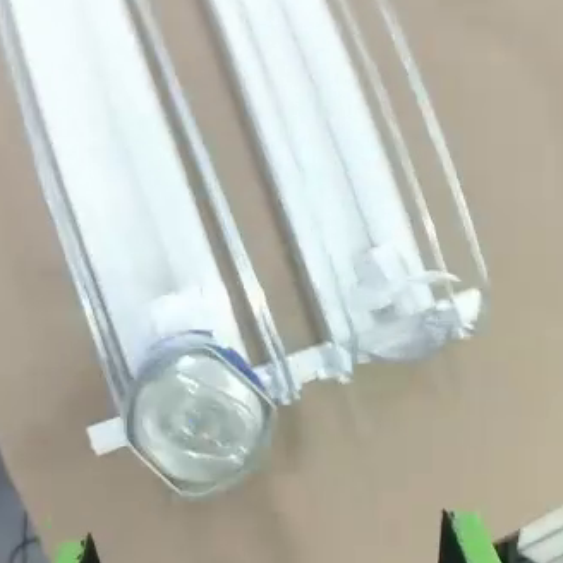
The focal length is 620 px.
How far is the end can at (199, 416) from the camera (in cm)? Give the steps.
Physical size ~ 5.3 cm
Endpoints: (144, 361), (251, 468)
Size in pixels = sqrt((251 - 144)**2 + (468 - 361)**2) = 151 px
Depth = focal length * physical size / size in pixels = 620 * 5.3 / 151 = 21.8 cm
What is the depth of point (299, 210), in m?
0.343
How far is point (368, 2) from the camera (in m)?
0.340
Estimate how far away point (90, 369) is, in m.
0.345
